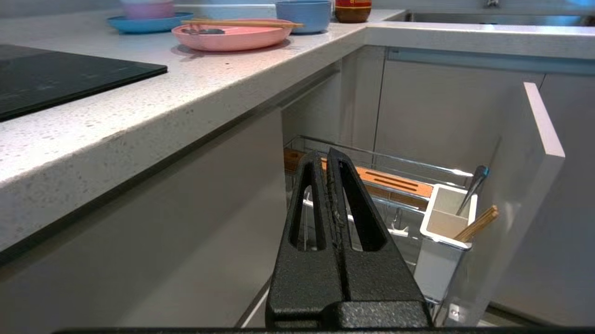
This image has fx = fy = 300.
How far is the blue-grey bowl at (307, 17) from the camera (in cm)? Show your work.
Actual span ≈ 10.8 cm
Edge pixels: (277, 17), (330, 17)
Span in pixels = 330 − 277 = 53 px
Depth = focal length × actual span ÷ span in pixels = 300 × 10.8 ÷ 53 = 61.1 cm
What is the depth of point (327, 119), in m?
0.777
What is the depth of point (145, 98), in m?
0.295
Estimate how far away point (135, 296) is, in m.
0.315
